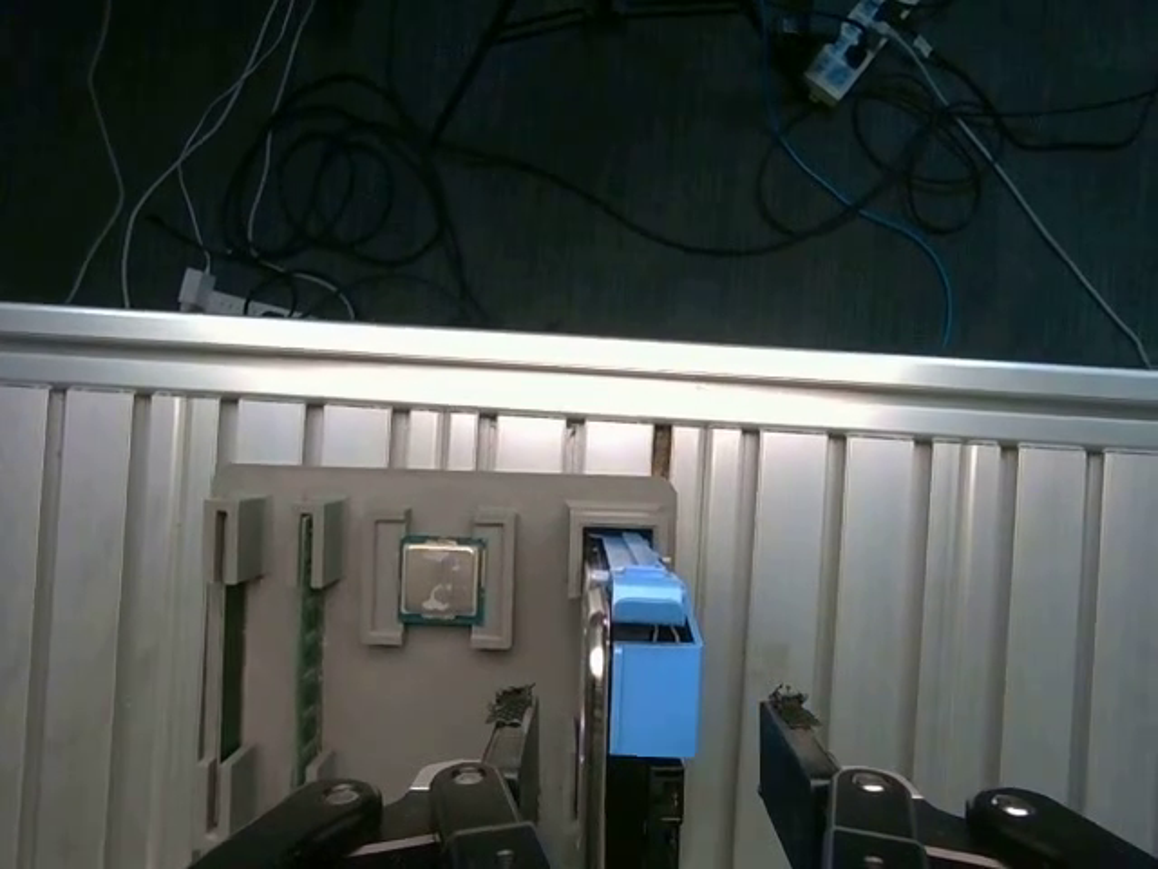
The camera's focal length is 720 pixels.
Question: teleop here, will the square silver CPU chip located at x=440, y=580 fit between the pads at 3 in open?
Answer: yes

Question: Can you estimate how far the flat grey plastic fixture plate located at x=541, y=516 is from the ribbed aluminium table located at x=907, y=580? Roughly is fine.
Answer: approximately 7 in

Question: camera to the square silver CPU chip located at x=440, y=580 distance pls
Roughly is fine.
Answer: approximately 12 in

